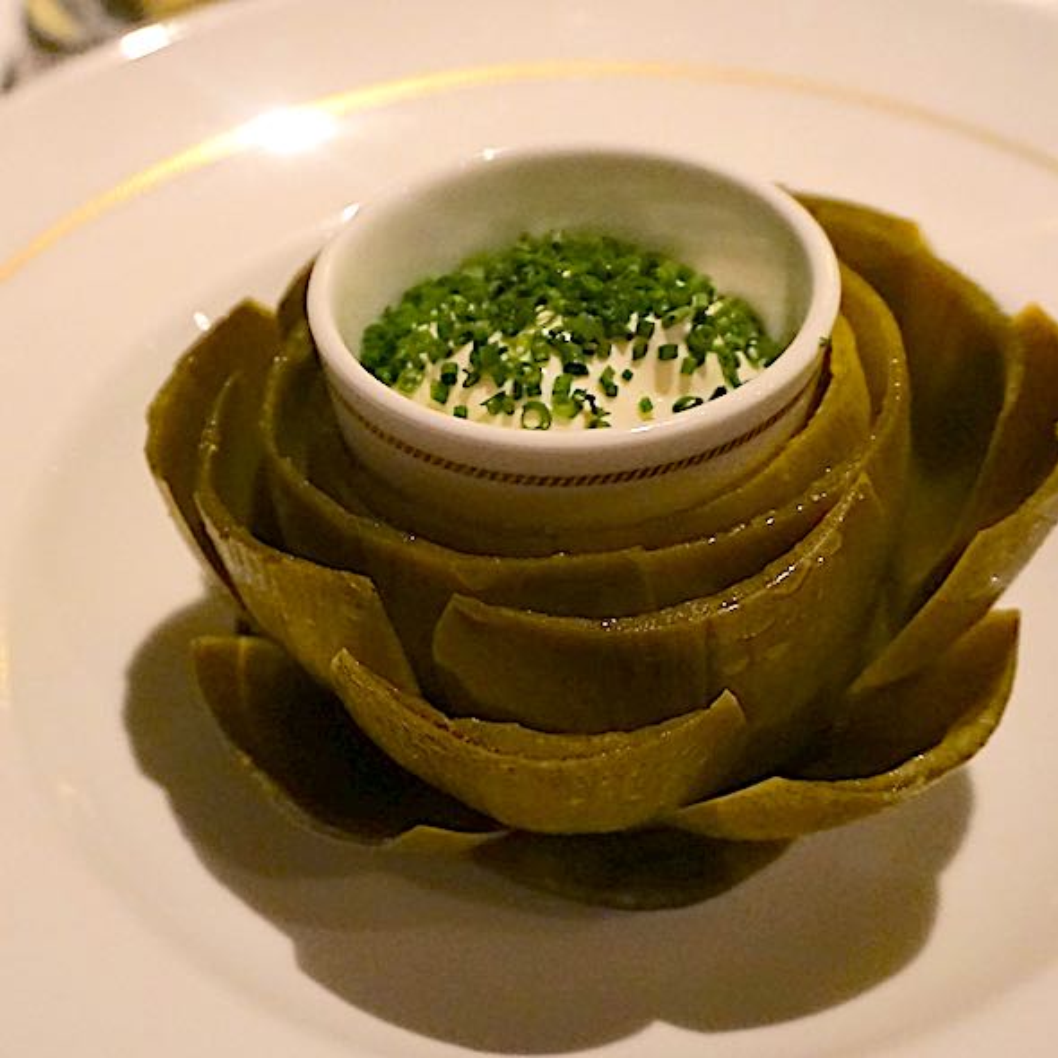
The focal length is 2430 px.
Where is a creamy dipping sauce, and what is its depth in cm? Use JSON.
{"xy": [567, 336], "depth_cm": 30.8}
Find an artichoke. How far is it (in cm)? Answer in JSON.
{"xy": [635, 623], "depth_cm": 27.9}
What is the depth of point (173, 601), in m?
0.35
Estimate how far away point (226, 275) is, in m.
0.38
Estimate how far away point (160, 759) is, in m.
0.32
